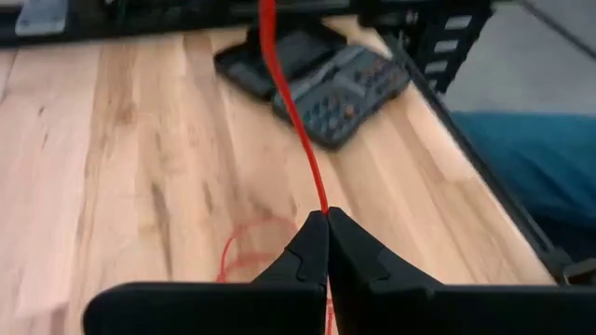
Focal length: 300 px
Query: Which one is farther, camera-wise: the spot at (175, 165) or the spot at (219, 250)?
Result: spot at (175, 165)
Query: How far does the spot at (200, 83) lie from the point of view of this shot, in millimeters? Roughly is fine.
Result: 347
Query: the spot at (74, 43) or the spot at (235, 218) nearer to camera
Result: spot at (235, 218)
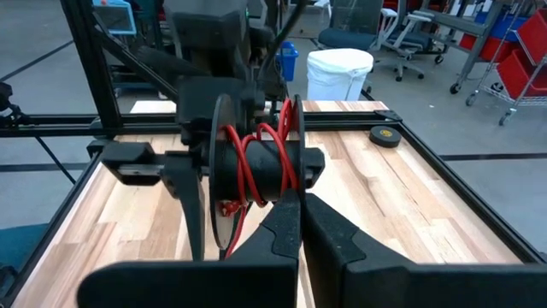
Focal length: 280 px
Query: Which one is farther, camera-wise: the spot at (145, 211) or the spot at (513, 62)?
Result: spot at (513, 62)
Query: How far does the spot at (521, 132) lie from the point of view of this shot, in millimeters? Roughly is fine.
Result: 2453
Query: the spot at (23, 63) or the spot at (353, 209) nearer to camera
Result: spot at (353, 209)
